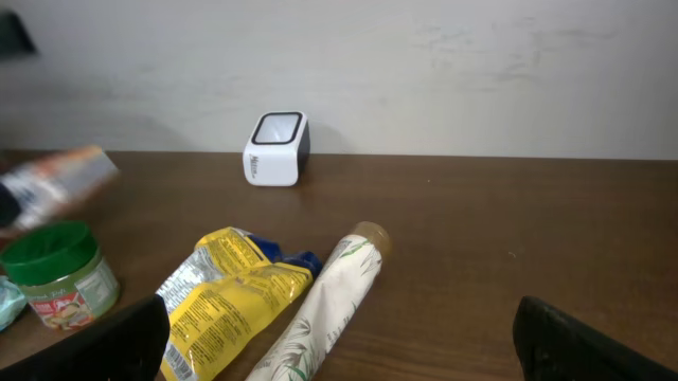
| Vertical direction from the gripper axis to the white tube near <290, 363> in wrist view | down |
| distance from camera to the green lid | 297 mm |
| TCP lateral offset to the green lid | 246 mm left |
| L/R offset from the fingertips to the white tube near <290, 363> | 29 mm left |
| the white tube near <290, 363> depth along approach from fingertips | 80 mm |
